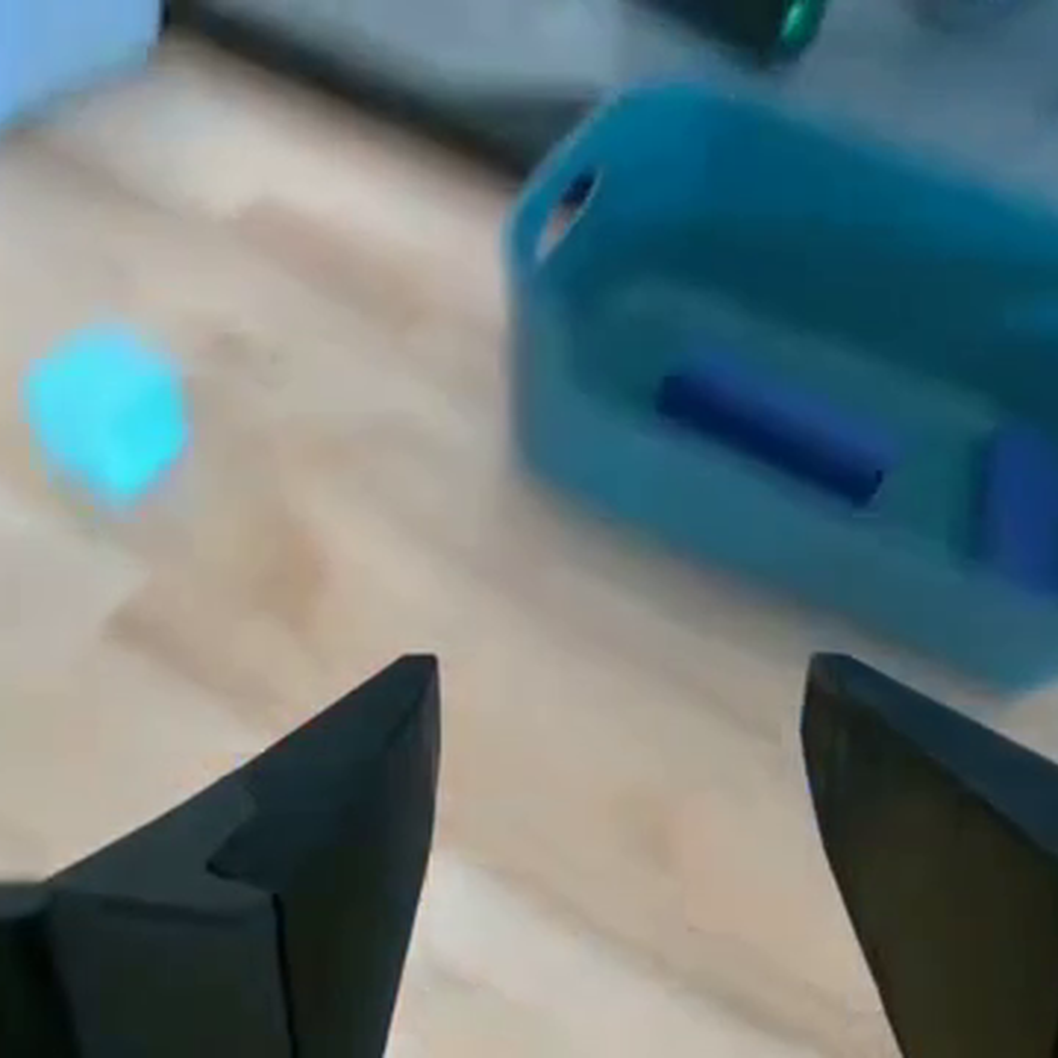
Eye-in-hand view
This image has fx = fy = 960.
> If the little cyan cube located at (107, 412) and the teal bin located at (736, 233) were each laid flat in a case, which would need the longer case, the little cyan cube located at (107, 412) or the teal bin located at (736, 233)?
The teal bin
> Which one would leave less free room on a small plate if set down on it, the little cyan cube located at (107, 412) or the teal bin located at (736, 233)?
The teal bin
